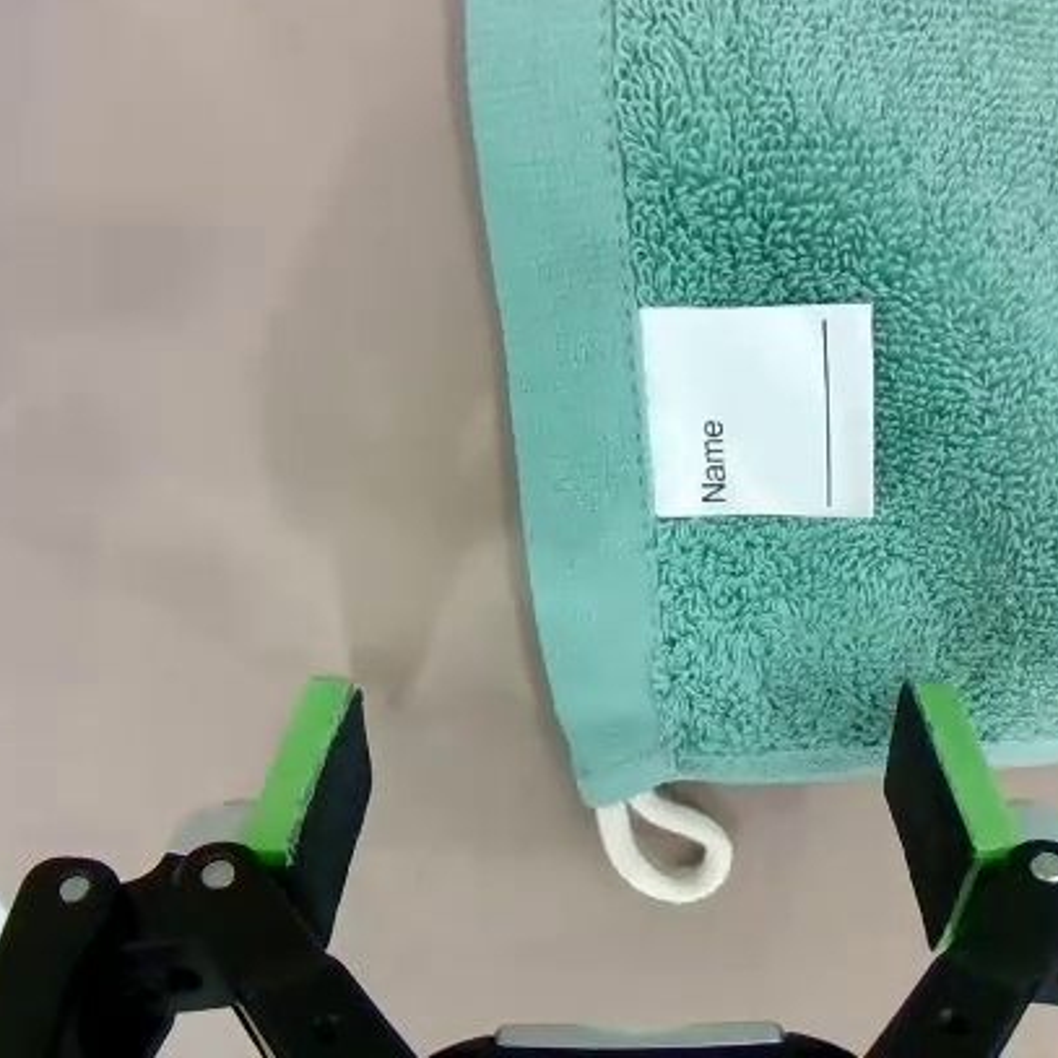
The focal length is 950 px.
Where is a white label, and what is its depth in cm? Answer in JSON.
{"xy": [760, 409], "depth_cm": 13.0}
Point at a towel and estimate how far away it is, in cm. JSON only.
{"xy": [989, 201], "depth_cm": 11.7}
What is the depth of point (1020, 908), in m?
0.08
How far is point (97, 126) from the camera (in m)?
0.12
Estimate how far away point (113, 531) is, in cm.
14.1
